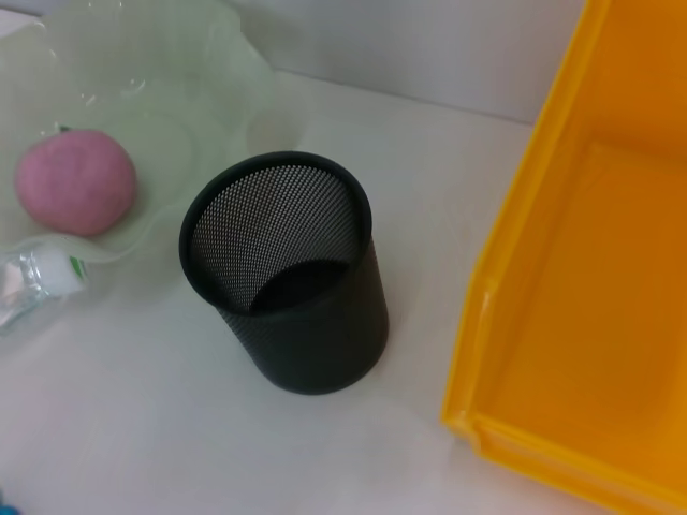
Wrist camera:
Tell me how far into the scene the point at (x=520, y=466) sits, measured from the camera. (in meters)
Approximately 0.281 m.
Compare the depth of the point at (x=397, y=397) and the point at (x=96, y=43); which is closer to the camera?
That would be the point at (x=397, y=397).
From where the camera is, is the point at (x=435, y=482) the more distant one compared to the point at (x=309, y=83)? Yes or no?
No
Given the point at (x=639, y=87) and the point at (x=302, y=147), return the one farther from the camera.
My answer is the point at (x=302, y=147).
